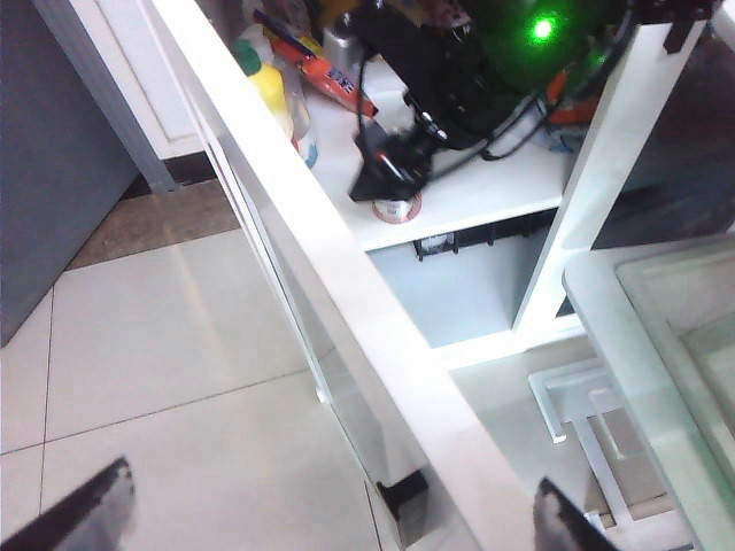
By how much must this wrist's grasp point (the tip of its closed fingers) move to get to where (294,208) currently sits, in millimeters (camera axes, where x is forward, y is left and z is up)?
(84, 19, 61)

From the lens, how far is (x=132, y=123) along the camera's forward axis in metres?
1.262

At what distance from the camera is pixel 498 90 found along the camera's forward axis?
0.339 m

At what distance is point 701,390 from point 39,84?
1303mm

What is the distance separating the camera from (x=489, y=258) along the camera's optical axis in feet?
3.876

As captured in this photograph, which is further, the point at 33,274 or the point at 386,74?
the point at 33,274

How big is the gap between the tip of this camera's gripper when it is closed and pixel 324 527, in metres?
0.974

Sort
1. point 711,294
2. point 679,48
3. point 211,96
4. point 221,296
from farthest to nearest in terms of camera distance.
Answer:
point 221,296 → point 711,294 → point 679,48 → point 211,96

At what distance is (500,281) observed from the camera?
1.146 metres

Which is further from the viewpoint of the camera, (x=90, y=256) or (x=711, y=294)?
(x=90, y=256)

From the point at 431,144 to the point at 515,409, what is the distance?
0.816 meters

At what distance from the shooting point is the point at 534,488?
988 mm

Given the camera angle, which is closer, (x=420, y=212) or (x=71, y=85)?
(x=420, y=212)

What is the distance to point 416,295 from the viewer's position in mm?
1149

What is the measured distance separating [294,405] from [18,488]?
0.565 m

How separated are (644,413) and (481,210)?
0.330 meters

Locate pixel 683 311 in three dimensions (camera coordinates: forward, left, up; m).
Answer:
(0.710, -0.416, -0.047)

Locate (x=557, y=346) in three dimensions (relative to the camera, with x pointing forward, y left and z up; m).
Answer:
(1.133, -0.391, -0.150)

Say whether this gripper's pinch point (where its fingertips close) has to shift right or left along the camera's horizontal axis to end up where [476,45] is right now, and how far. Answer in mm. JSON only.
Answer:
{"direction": "right", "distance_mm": 71}

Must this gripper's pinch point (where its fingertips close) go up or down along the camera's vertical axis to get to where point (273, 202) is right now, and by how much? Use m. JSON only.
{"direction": "up", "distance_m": 0.064}

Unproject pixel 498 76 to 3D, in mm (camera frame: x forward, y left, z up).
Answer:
(328, -76, 126)

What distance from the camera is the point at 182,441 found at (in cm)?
106.9

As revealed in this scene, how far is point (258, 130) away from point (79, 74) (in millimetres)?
1174

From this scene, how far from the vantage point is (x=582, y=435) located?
1.007m

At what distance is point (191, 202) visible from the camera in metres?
1.428

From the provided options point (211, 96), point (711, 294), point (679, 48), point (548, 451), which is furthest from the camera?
point (548, 451)

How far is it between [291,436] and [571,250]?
65.1cm
